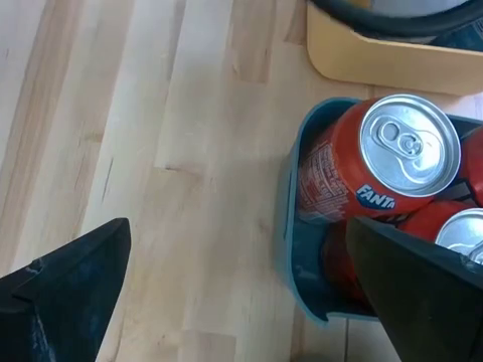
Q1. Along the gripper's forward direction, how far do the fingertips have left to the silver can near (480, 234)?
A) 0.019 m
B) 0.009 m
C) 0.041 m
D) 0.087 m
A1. C

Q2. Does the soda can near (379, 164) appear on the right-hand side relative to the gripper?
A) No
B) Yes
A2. B

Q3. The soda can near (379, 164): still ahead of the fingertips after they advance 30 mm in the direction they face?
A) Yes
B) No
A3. A

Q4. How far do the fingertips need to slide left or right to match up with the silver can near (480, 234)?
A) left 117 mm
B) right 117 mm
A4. B

